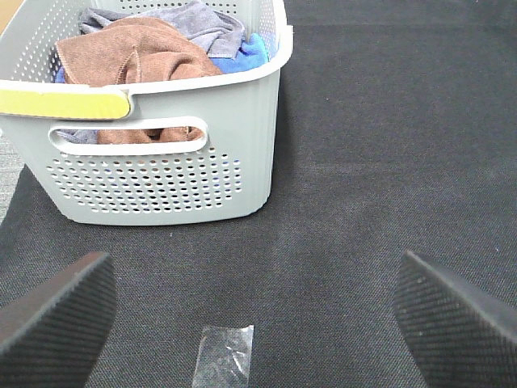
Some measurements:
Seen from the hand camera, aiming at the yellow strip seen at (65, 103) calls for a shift up.
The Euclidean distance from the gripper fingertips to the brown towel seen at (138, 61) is 31.8 cm.
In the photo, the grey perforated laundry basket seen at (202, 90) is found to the left of the gripper.
